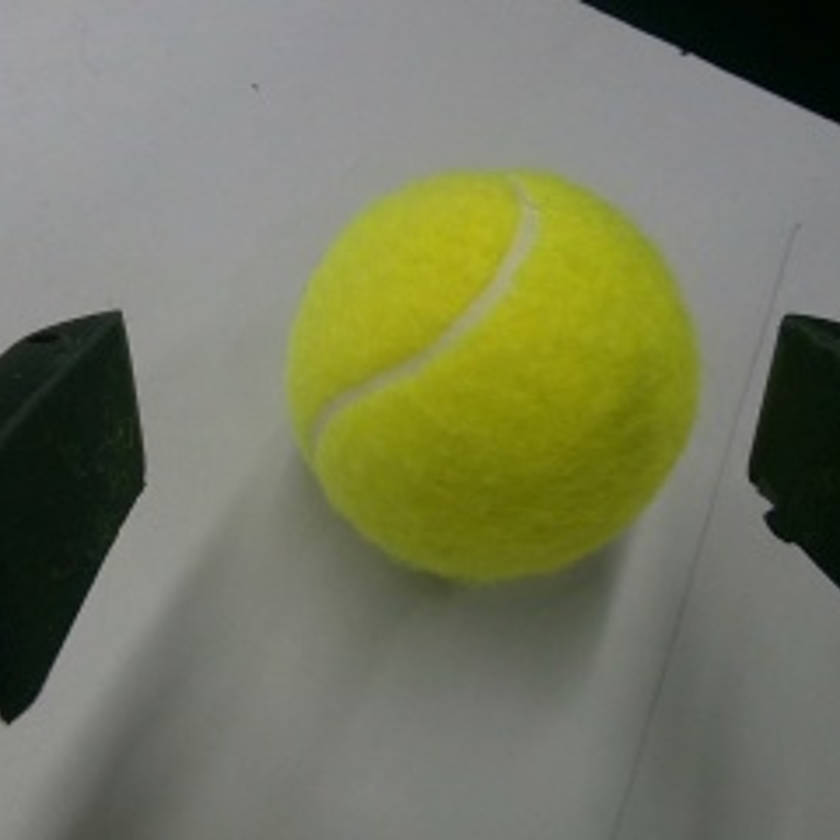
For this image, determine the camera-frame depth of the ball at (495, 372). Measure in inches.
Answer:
3.8 inches.
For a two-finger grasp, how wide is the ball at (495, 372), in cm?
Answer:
6.1 centimeters.
